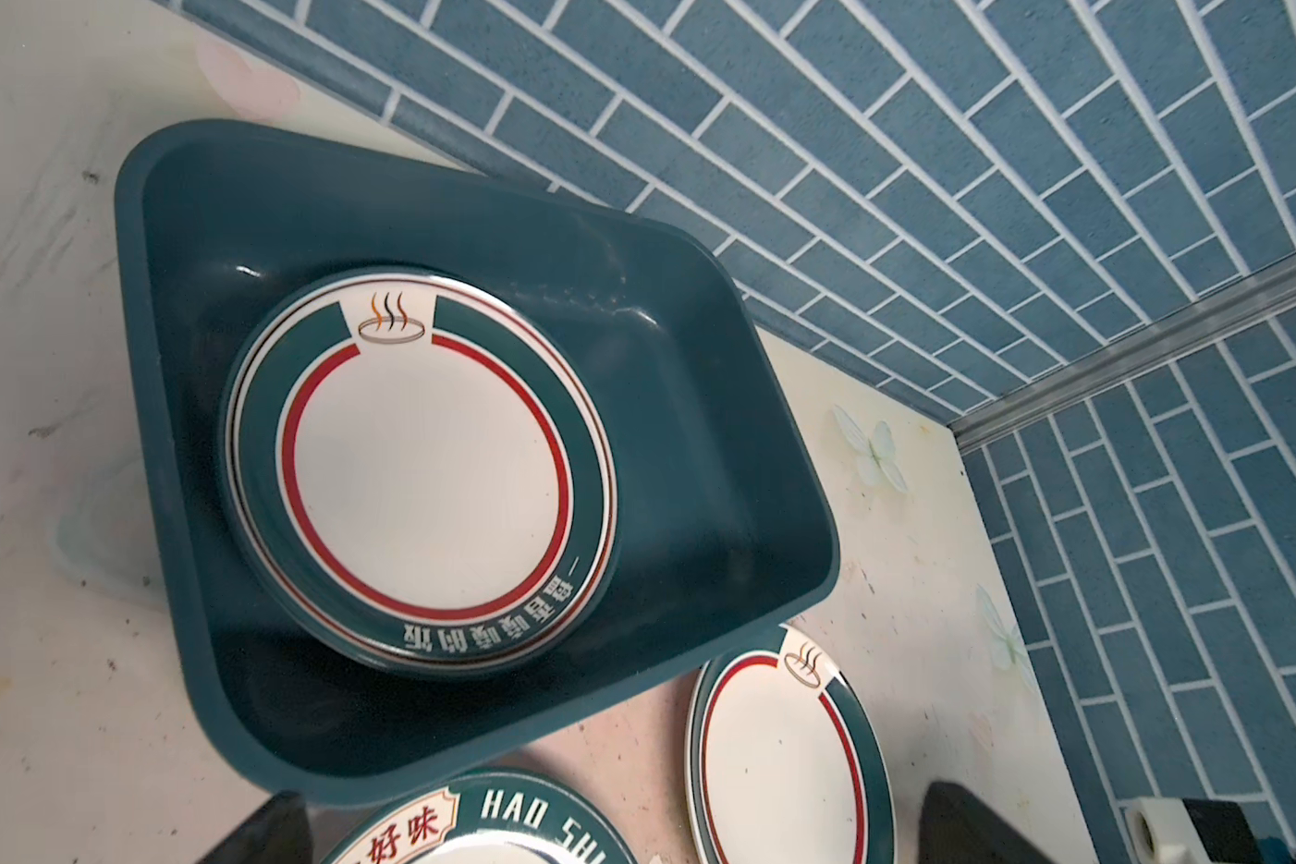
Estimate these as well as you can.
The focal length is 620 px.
(1) If something struck the matching plate at <411, 446> on its left as seen in the photo, would the matching plate at <411, 446> move toward the middle or the edge of the frame?
Solution: The middle.
(2) If an object at the centre and the matching plate at <411, 446> were listed from left to right, would the matching plate at <411, 446> be listed after or before the centre object?
Solution: Before.
(3) Suppose a toy car drives from the dark teal plastic bin at <245, 208> straight to the photo's right side. Does it have to cross the middle of the photo?
Solution: Yes.
(4) A card covers exactly one half of the image, right or left. Which half must it be if the part of the dark teal plastic bin at <245, 208> is hidden?
Solution: Left.
